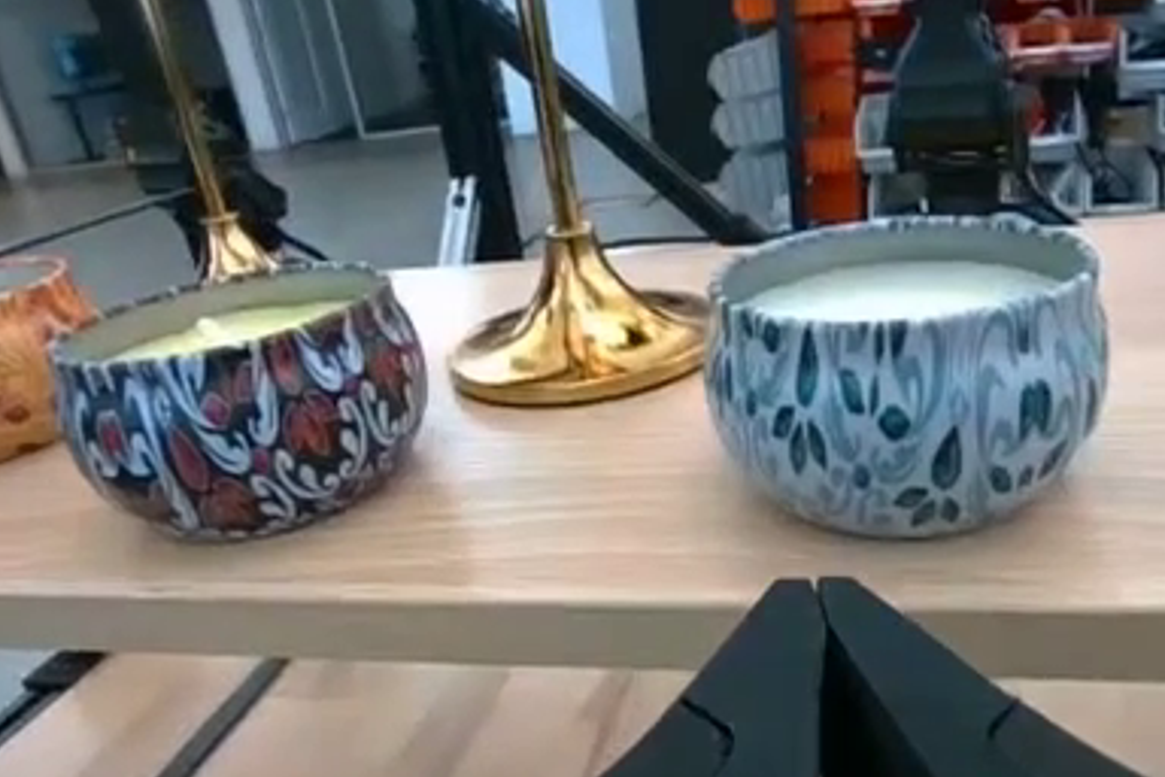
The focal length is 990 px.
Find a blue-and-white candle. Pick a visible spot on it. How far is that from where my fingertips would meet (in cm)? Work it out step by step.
Where the fingertips would meet: at (809, 617), depth ≈ 10.9 cm
Blue-and-white candle: at (908, 368), depth ≈ 13.0 cm
Forward = object depth − fingertip depth = 13.0 − 10.9 = 2.1 cm
Right of the fingertips ≈ 1.5 cm
Down from the fingertips ≈ -2.9 cm
Total distance = √(forward² + right² + down²) = √(2.1² + 1.5² + (-2.9)²) = 3.9 cm
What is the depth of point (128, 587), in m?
0.164
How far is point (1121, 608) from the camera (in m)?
0.132
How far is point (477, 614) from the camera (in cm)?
15.0
